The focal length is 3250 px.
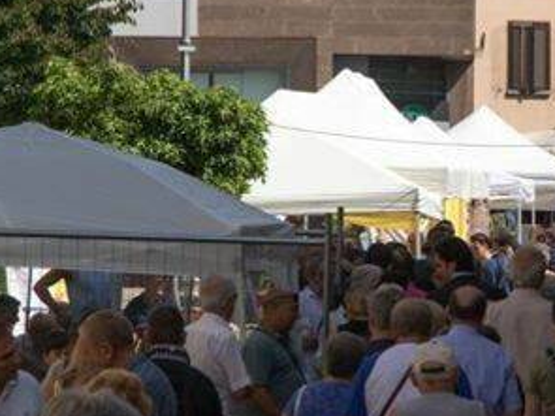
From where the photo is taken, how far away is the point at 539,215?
64.5 m

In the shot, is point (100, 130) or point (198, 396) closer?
point (198, 396)

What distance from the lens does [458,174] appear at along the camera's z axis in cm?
3581

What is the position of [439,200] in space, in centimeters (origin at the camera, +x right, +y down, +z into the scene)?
(175, -8, 3509)

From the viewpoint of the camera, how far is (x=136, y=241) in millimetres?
15365

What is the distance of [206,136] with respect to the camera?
118 feet

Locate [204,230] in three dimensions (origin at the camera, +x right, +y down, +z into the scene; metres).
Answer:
(-0.36, 0.11, 15.79)

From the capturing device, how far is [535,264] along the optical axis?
60.6 ft

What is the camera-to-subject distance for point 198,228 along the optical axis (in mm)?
15834

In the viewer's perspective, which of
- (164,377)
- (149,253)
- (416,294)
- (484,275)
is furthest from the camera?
(484,275)

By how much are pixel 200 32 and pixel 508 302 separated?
3899cm

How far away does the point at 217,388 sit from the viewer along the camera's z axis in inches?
603

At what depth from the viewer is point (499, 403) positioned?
15612 millimetres

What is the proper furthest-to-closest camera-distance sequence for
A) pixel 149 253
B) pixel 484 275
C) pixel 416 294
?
pixel 484 275
pixel 416 294
pixel 149 253

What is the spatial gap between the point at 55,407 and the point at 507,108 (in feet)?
207

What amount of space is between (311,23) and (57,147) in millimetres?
40344

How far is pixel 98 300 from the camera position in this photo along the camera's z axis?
18.6m

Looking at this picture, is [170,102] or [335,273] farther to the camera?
[170,102]

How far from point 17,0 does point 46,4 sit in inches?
17.7

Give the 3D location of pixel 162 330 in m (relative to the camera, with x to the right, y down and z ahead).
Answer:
(-0.49, 0.52, 13.85)

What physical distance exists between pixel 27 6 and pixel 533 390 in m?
28.3

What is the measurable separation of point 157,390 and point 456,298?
3.11m

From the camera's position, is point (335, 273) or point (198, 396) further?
point (335, 273)
